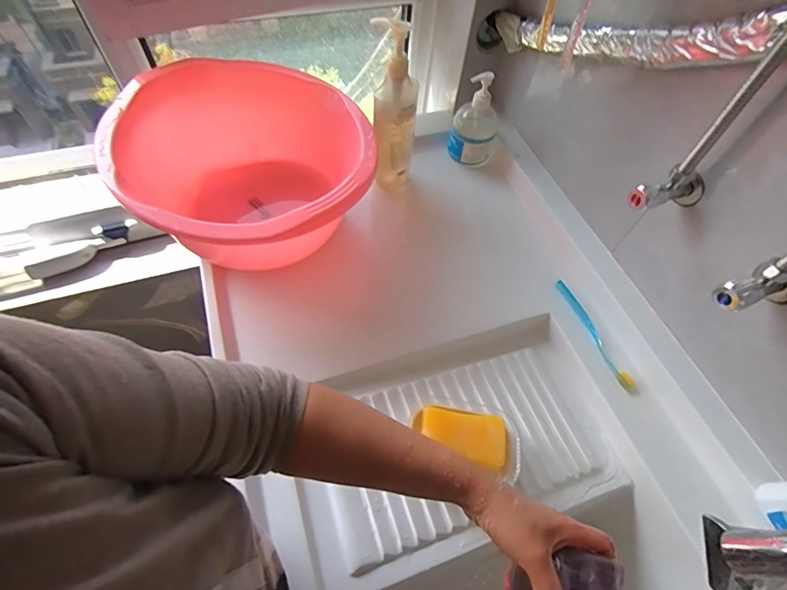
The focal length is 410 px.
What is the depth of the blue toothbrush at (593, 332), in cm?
62.7
